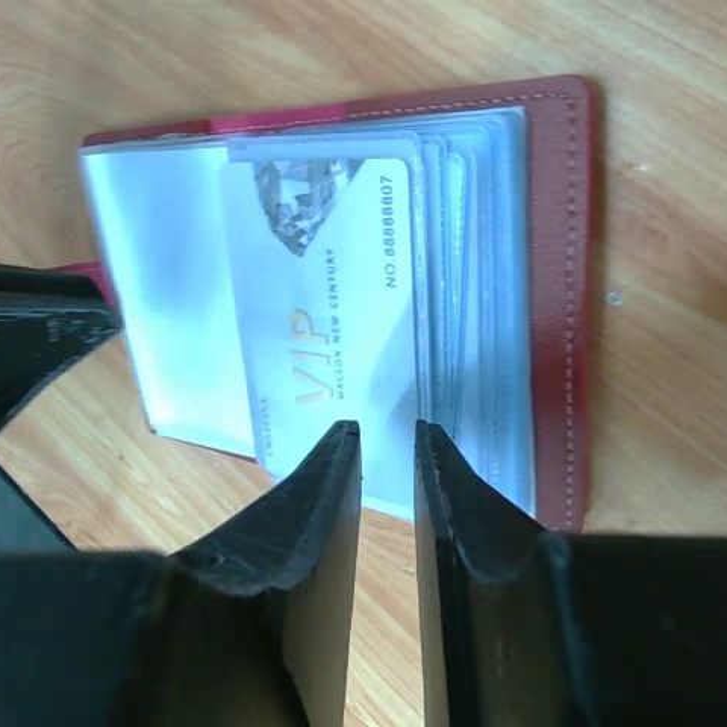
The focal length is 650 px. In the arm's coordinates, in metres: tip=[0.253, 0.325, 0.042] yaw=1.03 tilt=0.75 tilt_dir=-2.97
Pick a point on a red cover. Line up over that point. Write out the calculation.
Red cover: pixel (555, 97)
Where the gripper would land: (388, 418)
Offset right in the picture: about 0.033 m
Offset up in the picture: about 0.073 m
Picture right, in the arm's axes = (cos(yaw), sin(yaw)) = (cos(1.03), sin(1.03)) = (0.515, 0.857)
Picture up, in the arm's axes = (-sin(yaw), cos(yaw)) = (-0.857, 0.515)
Move = offset right * picture right + offset up * picture up = 0.033 * (0.515, 0.857) + 0.073 * (-0.857, 0.515) = (-0.046, 0.066) m
Goal = tip + move = (0.253, 0.325) + (-0.046, 0.066) = (0.207, 0.391) m
Length of the move = sqrt((-0.046)^2 + 0.066^2) = 0.080 m
Lined up before moving (within 0.02 m)? 0.080 >= 0.02, so no
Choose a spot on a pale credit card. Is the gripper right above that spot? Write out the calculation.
Pale credit card: pixel (318, 211)
Where the gripper would land: (388, 418)
Offset right in the picture: about -0.017 m
Offset up in the picture: about 0.049 m
Picture right, in the arm's axes = (cos(yaw), sin(yaw)) = (cos(1.03), sin(1.03)) = (0.515, 0.857)
Picture up, in the arm's axes = (-sin(yaw), cos(yaw)) = (-0.857, 0.515)
Move = offset right * picture right + offset up * picture up = -0.017 * (0.515, 0.857) + 0.049 * (-0.857, 0.515) = (-0.051, 0.011) m
Goal = tip + move = (0.253, 0.325) + (-0.051, 0.011) = (0.202, 0.336) m
Length of the move = sqrt((-0.051)^2 + 0.011^2) = 0.052 m
Lined up (within 0.02 m)? 0.052 >= 0.02, so no
